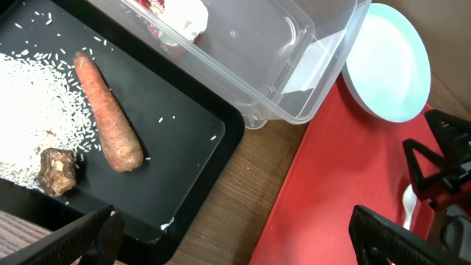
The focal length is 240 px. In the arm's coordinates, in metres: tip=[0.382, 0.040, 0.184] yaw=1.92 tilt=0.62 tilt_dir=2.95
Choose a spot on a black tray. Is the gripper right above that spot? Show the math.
Black tray: at (159, 192)
Going straight down, the gripper lands at: (176, 171)
Offset right in the picture: about -0.019 m
Offset up in the picture: about -0.023 m
Picture right, in the arm's axes = (cos(yaw), sin(yaw)) = (cos(1.92), sin(1.92)) = (-0.342, 0.940)
Picture up, in the arm's axes = (-sin(yaw), cos(yaw)) = (-0.940, -0.342)
Move = offset right * picture right + offset up * picture up = -0.019 * (-0.342, 0.940) + (-0.023) * (-0.940, -0.342) = (0.028, -0.010) m
Goal = tip + move = (0.382, 0.040) + (0.028, -0.010) = (0.410, 0.030) m
Length of the move = sqrt(0.028^2 + (-0.010)^2) = 0.030 m
Lined up (within 0.02 m)? 0.030 >= 0.02, so no
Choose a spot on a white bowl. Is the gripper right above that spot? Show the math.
White bowl: at (386, 68)
Going straight down, the gripper lands at: (176, 171)
Offset right in the picture: about 0.328 m
Offset up in the picture: about 0.162 m
Picture right, in the arm's axes = (cos(yaw), sin(yaw)) = (cos(1.92), sin(1.92)) = (-0.342, 0.940)
Picture up, in the arm's axes = (-sin(yaw), cos(yaw)) = (-0.940, -0.342)
Move = offset right * picture right + offset up * picture up = 0.328 * (-0.342, 0.940) + 0.162 * (-0.940, -0.342) = (-0.264, 0.253) m
Goal = tip + move = (0.382, 0.040) + (-0.264, 0.253) = (0.118, 0.293) m
Length of the move = sqrt((-0.264)^2 + 0.253^2) = 0.366 m
Lined up (within 0.02 m)? 0.366 >= 0.02, so no
